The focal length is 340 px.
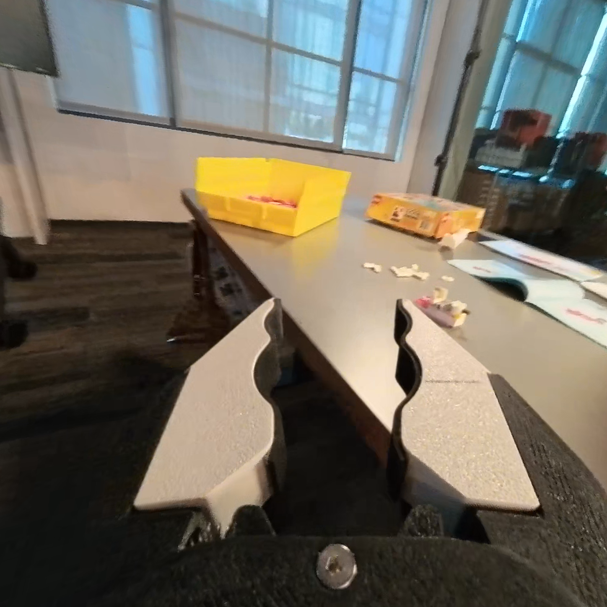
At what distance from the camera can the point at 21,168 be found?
2.25 meters

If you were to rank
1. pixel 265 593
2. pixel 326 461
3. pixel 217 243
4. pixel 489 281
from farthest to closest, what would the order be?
pixel 326 461, pixel 217 243, pixel 489 281, pixel 265 593

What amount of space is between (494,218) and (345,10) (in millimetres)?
2558

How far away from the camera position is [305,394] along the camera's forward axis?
4.094 ft

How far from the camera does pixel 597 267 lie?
345.5cm

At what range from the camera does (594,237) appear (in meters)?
3.46

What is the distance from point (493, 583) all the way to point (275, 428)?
0.05 metres

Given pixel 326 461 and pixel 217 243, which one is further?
pixel 326 461

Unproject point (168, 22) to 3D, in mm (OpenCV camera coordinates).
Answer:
(-903, -1937, 2665)

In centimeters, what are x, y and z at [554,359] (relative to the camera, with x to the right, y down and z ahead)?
(26.5, 5.9, 32.2)

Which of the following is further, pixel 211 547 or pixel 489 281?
pixel 489 281

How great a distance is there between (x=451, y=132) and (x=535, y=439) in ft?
4.47

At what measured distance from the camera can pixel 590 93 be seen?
451.5 centimetres

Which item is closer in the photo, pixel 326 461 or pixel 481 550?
pixel 481 550

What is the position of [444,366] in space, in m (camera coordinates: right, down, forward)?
(0.040, 0.018, 0.090)

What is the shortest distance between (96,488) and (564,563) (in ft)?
0.27

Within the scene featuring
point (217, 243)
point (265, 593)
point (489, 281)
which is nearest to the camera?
point (265, 593)

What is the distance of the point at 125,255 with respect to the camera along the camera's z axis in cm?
240.7

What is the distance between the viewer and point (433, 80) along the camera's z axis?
11.578 feet

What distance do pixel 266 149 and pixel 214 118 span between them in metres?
0.46

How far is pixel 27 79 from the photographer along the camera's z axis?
2.43 meters

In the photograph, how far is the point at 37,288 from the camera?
1.86 meters

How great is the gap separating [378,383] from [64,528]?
22.9 cm
